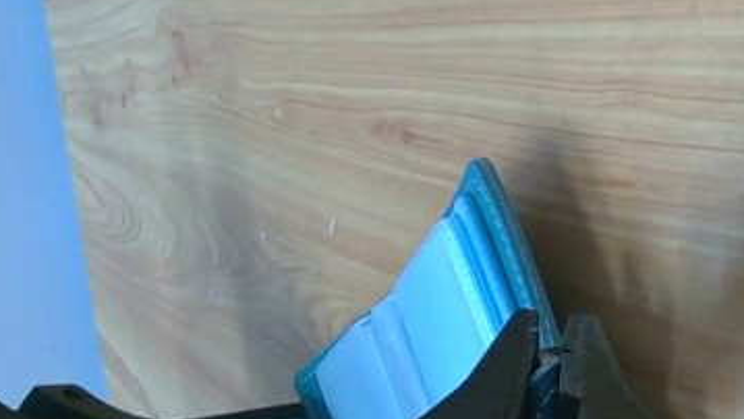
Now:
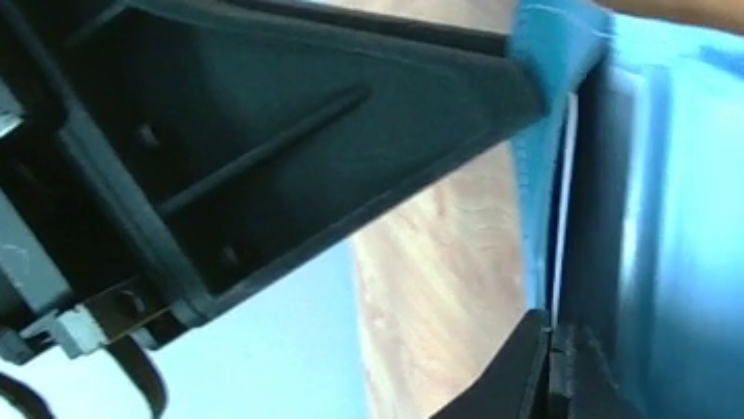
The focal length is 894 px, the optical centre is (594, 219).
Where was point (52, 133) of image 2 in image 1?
out of view
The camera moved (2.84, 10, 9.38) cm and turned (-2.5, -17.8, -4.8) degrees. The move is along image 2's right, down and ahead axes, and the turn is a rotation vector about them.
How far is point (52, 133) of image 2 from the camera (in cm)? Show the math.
Same point in image 1: out of view, so can't triangulate
Depth ≈ 17.7 cm
